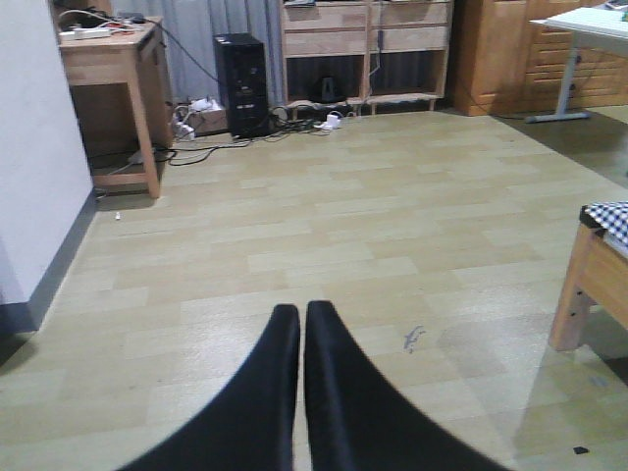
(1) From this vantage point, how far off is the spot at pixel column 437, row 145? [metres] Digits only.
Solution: 2.945
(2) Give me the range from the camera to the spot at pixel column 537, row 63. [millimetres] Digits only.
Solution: 3402
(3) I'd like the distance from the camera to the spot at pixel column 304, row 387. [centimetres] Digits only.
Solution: 10.4
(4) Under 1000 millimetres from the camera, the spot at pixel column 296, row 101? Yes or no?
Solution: No
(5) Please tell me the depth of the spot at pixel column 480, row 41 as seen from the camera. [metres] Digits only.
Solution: 3.253
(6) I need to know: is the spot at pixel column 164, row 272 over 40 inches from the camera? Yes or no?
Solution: Yes
